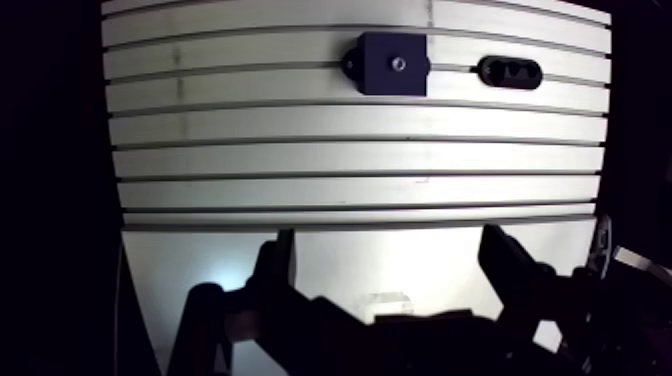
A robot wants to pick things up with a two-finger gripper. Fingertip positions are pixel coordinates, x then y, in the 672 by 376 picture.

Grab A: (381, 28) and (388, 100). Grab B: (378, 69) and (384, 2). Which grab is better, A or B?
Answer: A

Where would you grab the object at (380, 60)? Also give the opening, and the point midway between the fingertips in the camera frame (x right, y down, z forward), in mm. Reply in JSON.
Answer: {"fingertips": [[392, 99], [395, 30]], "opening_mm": 86, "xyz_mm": [87, -153, 440]}

